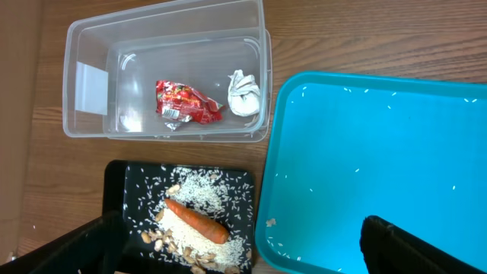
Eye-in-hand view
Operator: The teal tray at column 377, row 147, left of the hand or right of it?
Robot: right
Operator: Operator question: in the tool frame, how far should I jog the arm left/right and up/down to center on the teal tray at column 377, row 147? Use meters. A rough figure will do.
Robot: 0.19 meters right, 0.10 meters down
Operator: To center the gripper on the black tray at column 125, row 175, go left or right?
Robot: left
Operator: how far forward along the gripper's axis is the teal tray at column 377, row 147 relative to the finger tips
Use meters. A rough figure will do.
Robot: 0.24 meters
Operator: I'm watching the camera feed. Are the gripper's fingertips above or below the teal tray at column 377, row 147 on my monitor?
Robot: below
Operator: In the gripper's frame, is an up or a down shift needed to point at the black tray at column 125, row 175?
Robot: down
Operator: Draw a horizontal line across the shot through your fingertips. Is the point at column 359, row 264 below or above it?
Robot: below
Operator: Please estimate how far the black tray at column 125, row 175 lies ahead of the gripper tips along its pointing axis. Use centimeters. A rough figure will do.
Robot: 31 centimeters
